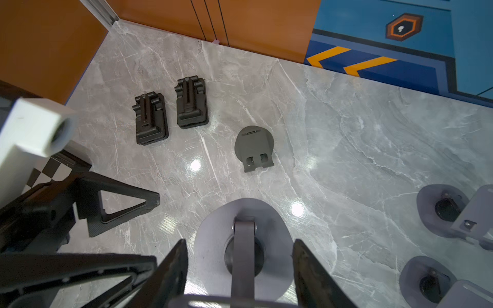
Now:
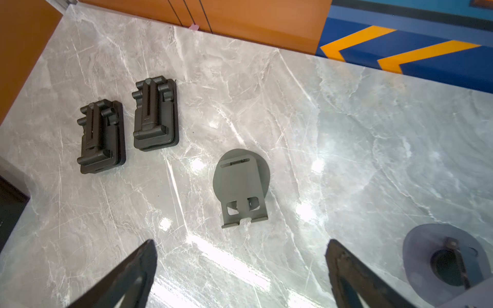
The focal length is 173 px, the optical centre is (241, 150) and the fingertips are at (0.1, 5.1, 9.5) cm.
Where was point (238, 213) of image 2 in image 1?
[254, 164]
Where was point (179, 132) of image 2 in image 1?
[209, 115]
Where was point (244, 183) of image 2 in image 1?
[258, 145]
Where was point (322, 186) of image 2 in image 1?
[308, 148]
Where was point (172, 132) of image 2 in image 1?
[204, 114]
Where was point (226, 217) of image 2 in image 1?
[246, 167]
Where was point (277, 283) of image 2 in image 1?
[279, 209]
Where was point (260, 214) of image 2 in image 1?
[269, 164]
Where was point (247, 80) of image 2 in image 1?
[257, 80]
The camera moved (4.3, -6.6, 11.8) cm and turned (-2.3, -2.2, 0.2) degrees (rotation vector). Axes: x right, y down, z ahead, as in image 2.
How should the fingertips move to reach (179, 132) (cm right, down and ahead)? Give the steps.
In image 1: (209, 115)
Lens distortion: small
With the camera's turn undone = (209, 115) rotated by (2.3, 2.2, -0.2) degrees = (215, 108)
Shift in x = 215 − 179 = 36 px
Pixels from centre = 215 − 241 = -26 px
Depth = (focal length × move right − pixels from centre × move ahead) ÷ shift = (173 × 4.3 − (-26) × 11.8) ÷ 36 = (743.9 − (-306.8)) ÷ 36 = 1050.7 ÷ 36 = 29.2 cm
Right of the camera ≈ -10.3 cm
Down from the camera ≈ -2.8 cm
Offset = (right, down, depth) − fingertips = (-10.3, -2.8, 29.2) − (0.1, 5.1, 9.5) = (-10.4, -7.9, 19.7) cm
Would the fingertips close on that exact spot? no
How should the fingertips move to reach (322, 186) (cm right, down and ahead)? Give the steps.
In image 1: (308, 148)
Lens distortion: small
With the camera's turn undone = (308, 148) rotated by (2.3, 2.2, -0.2) degrees = (316, 141)
Shift in y = 141 − 186 = -45 px
Pixels from centre = 141 − 150 = -9 px
Depth = (focal length × move down − pixels from centre × move ahead) ÷ shift = (173 × (-6.6) − (-9) × 11.8) ÷ (-45) = (-1141.8 − (-106.2)) ÷ (-45) = -1035.6 ÷ (-45) = 23.0 cm
Right of the camera ≈ 10.9 cm
Down from the camera ≈ 4.5 cm
Offset = (right, down, depth) − fingertips = (10.9, 4.5, 23.0) − (0.1, 5.1, 9.5) = (10.8, -0.6, 13.5) cm
Would the fingertips close on that exact spot? no
